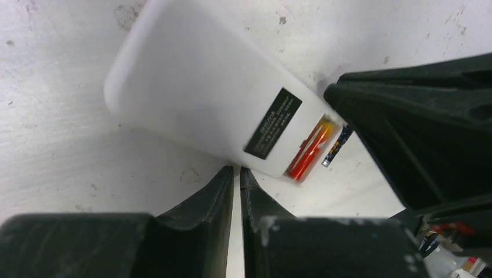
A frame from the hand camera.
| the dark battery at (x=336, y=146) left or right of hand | right |
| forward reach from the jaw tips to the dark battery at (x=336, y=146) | 2.9 centimetres |
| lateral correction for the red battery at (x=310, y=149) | right |
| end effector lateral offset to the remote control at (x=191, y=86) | 1.6 centimetres to the left |
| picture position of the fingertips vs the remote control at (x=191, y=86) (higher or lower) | lower |
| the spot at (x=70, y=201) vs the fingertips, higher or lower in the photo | lower |
